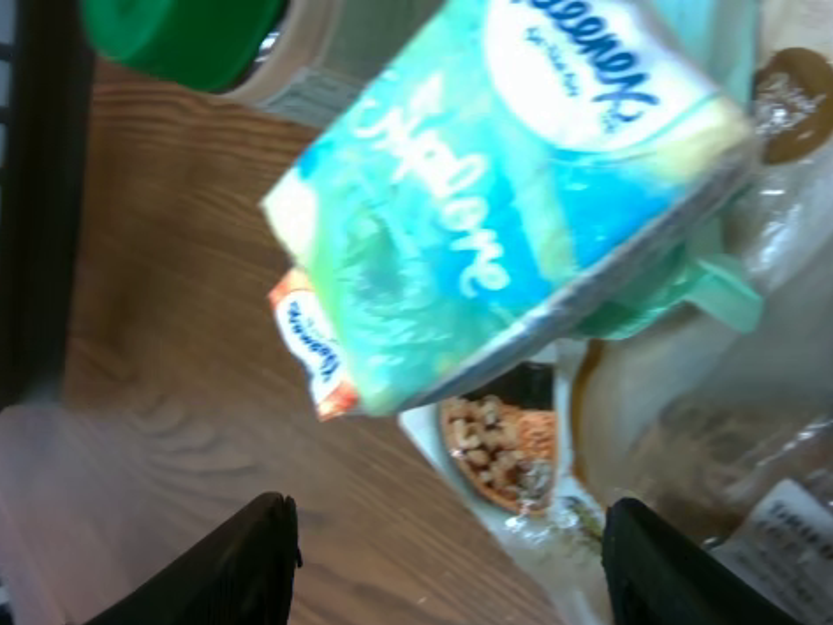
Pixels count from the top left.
1. Seen in this image, does the teal wipes packet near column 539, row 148 lie left or right of the gripper? Format: JSON
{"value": "right"}
2. To put the teal wipes packet where the green lid is, should it go right or left in the photo? Format: JSON
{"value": "left"}
3. The green lid is staying where it is; to get the teal wipes packet there, must it go farther from the camera or closer to it? Format: JSON
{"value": "farther"}
